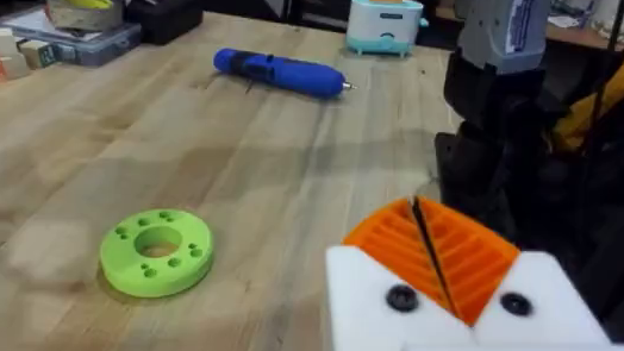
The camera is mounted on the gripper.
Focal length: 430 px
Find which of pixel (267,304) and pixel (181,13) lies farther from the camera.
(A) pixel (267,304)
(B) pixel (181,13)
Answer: B
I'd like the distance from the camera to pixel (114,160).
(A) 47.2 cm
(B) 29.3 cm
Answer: A
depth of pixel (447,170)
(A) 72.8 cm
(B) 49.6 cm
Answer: B
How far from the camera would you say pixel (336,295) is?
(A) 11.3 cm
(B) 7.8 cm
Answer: A
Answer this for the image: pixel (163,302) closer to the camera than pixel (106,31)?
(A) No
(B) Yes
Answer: B
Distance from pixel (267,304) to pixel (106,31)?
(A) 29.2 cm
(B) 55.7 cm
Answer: B
